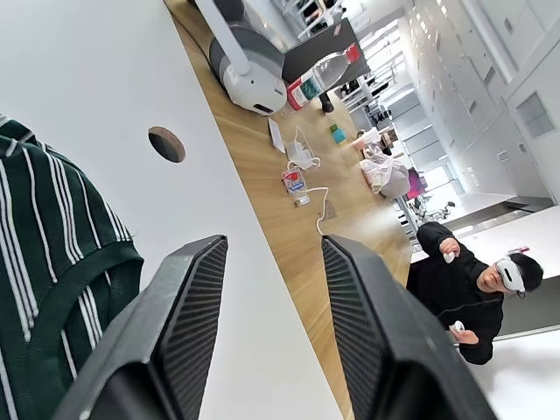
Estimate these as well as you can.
Is pixel x=311, y=169 further back in the scene than pixel x=72, y=318? Answer: Yes
Which one is deeper in the image, pixel x=272, y=178 or pixel x=66, y=42? Answer: Pixel x=272, y=178
Measure pixel x=72, y=318 to pixel x=272, y=178, straight line. I need it in millimetres. Answer: Around 397 mm
Compute the depth of pixel x=14, y=14 in camera coordinates. I need it in millimetres. Answer: Around 225 mm
Distance of pixel x=66, y=42 relative to pixel x=14, y=14? I need it in millimetres. Answer: Around 45 mm
Report the depth value at pixel x=133, y=127. I need it in millimetres. Answer: Around 291 mm
What's the depth to pixel x=183, y=174? I need it in millimetres. Answer: Around 325 mm
